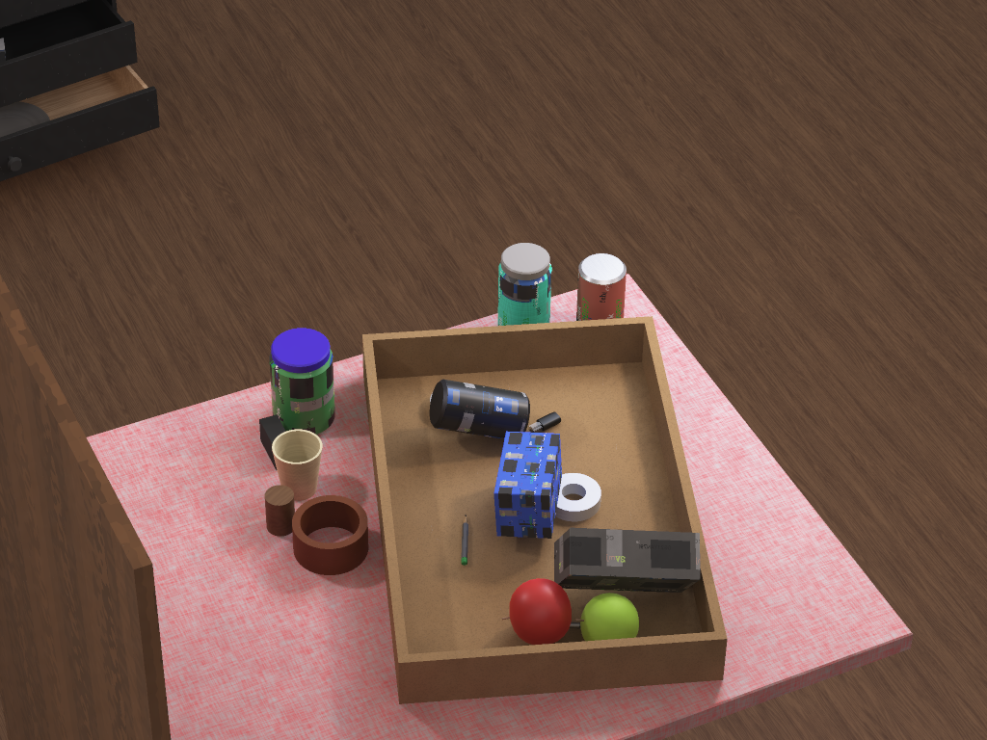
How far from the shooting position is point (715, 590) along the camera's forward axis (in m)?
3.358

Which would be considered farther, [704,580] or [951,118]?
[951,118]

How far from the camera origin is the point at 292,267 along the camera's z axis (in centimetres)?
517.9

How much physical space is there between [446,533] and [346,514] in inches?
5.22

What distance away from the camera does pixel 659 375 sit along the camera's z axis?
3650mm

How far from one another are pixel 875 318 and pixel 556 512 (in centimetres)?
169.2

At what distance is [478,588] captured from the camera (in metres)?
3.454

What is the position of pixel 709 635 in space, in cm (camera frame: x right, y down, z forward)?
(26.3, 32.2, 330.1)

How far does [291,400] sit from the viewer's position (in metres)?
3.612

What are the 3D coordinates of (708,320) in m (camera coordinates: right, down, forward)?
(0.402, -0.093, 5.079)

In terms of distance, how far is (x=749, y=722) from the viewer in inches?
171.31

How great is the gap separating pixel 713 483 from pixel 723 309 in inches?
60.09

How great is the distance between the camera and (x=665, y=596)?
3447 mm

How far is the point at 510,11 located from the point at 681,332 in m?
1.087

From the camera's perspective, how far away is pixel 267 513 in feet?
11.501

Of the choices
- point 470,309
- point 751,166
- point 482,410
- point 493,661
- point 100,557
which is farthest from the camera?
point 751,166

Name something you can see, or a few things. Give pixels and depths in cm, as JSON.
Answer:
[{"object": "cup", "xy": [298, 462], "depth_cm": 358.8}]

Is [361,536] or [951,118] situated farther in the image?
[951,118]
